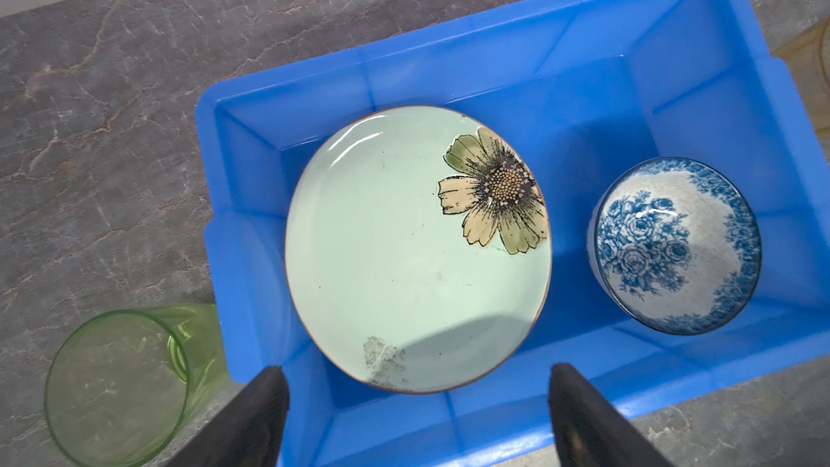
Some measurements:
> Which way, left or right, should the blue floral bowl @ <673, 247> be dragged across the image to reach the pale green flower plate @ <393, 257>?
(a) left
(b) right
a
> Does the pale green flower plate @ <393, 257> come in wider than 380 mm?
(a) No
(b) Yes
a
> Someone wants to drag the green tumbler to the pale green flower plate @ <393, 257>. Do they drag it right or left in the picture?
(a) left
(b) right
b
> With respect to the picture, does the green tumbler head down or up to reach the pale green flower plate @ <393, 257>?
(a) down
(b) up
b
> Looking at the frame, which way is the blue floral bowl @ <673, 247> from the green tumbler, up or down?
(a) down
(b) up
b
